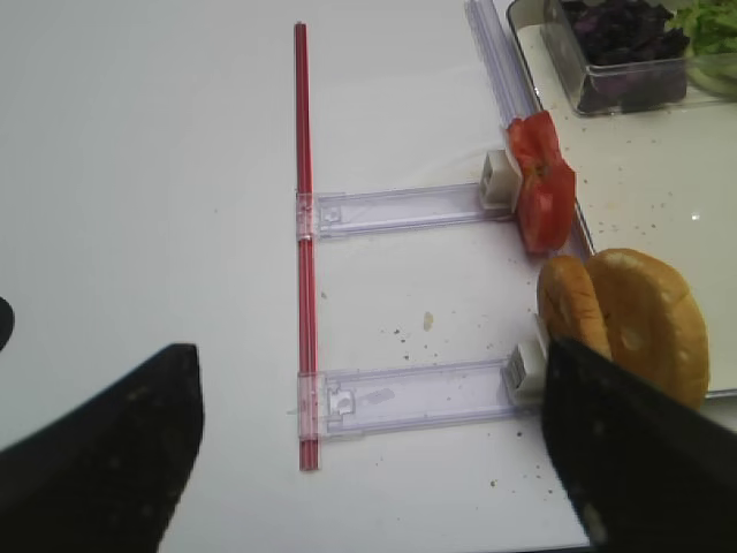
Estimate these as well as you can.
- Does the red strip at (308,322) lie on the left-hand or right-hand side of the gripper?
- It's left for the red strip at (308,322).
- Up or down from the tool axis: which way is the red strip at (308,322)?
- Move down.
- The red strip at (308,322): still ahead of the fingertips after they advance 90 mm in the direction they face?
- Yes.
